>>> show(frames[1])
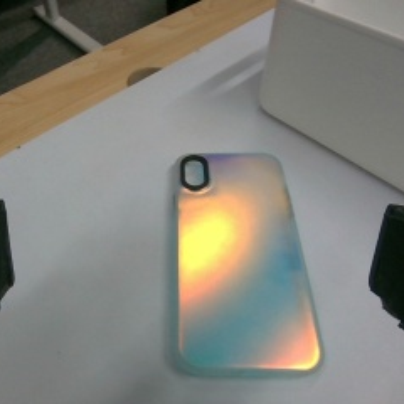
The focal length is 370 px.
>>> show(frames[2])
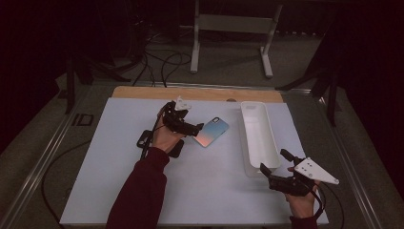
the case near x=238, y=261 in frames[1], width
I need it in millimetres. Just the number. 75
